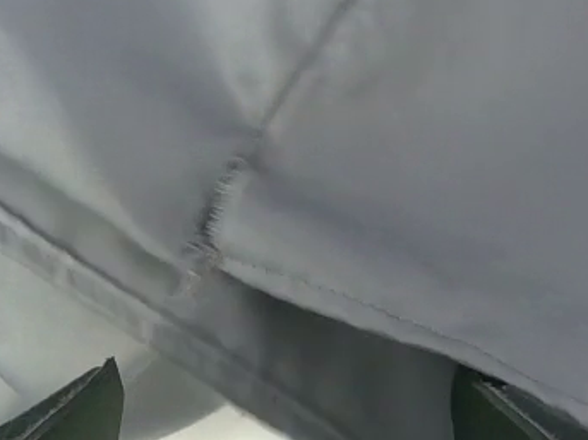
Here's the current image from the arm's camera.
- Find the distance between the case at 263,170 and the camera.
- I'd say 18.0 cm.
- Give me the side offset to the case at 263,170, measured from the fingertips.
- 0.6 cm to the left, more or less.
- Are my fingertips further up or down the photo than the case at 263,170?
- The fingertips are further down in the photo.
